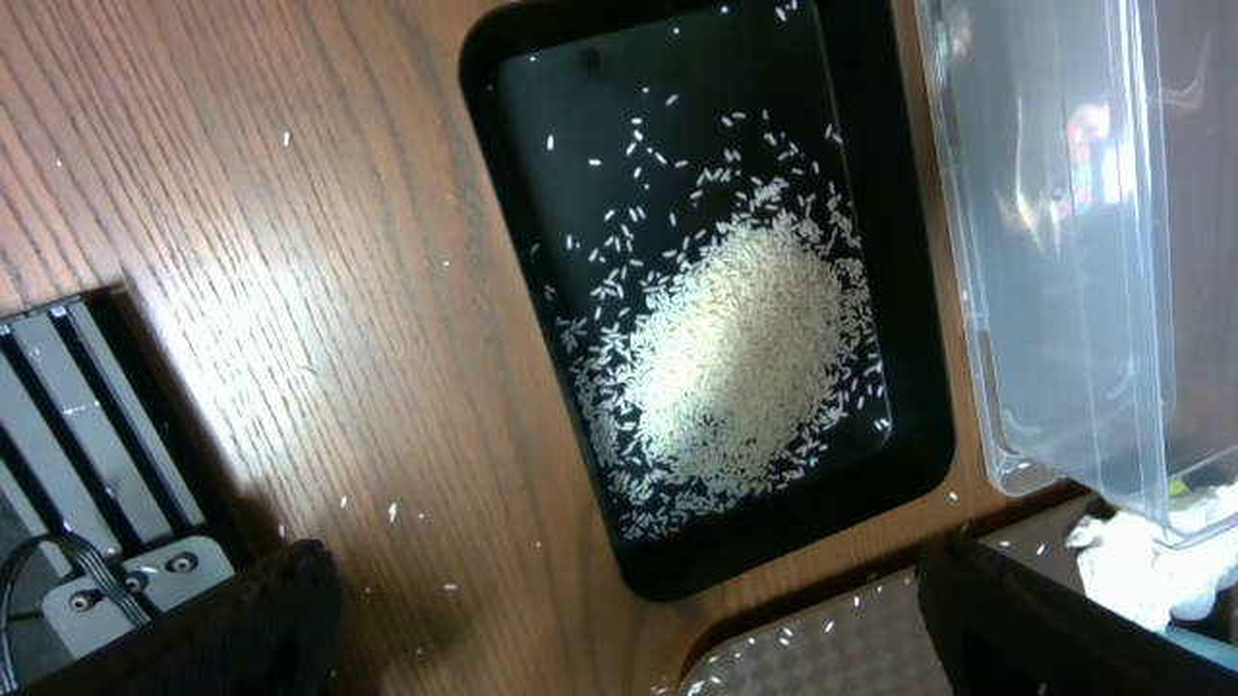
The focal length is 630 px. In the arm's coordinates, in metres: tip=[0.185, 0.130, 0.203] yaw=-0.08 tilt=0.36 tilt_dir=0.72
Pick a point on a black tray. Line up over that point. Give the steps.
Black tray: at (561, 58)
Going straight down, the gripper lands at: (506, 333)
Error right in the picture ≈ 0.026 m
Error up in the picture ≈ 0.123 m
Picture right, in the arm's axes = (cos(yaw), sin(yaw)) = (cos(-0.08), sin(-0.08)) = (0.997, -0.080)
Picture up, in the arm's axes = (-sin(yaw), cos(yaw)) = (0.080, 0.997)
Move = error right * picture right + error up * picture up = 0.026 * (0.997, -0.080) + 0.123 * (0.080, 0.997) = (0.036, 0.121) m
Target = tip + move = (0.185, 0.130) + (0.036, 0.121) = (0.221, 0.251) m
Length of the move = sqrt(0.036^2 + 0.121^2) = 0.126 m
Lined up already (within 0.02 m)? 0.126 >= 0.02, so no
